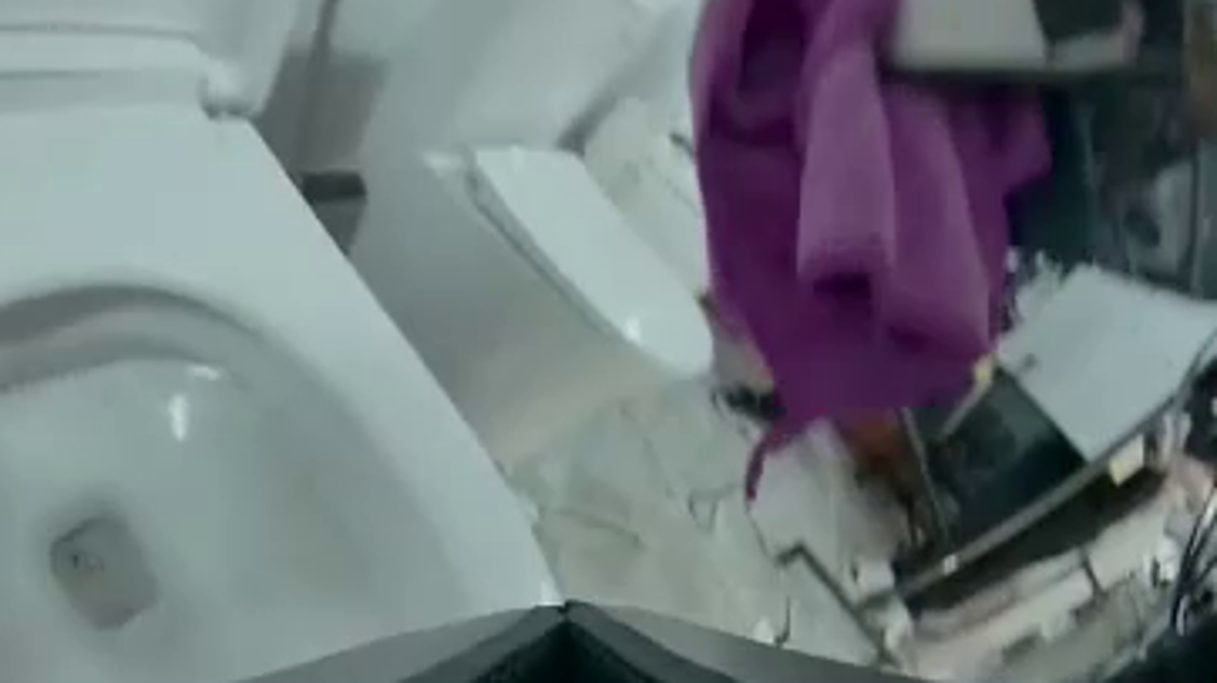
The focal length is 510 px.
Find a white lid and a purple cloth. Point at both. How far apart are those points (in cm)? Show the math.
White lid: at (519, 190), depth ≈ 71.4 cm
Purple cloth: at (855, 193), depth ≈ 10.3 cm
Offset in the image plane ≈ 22.9 cm
Depth offset = 71.4 - 10.3 = 61.1 cm
Straight-line distance = √(offset in the image plane² + depth offset²) = √(22.9² + 61.1²) = 65.3 cm
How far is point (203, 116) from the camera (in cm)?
34.7
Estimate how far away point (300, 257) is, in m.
0.357
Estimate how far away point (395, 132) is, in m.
0.673
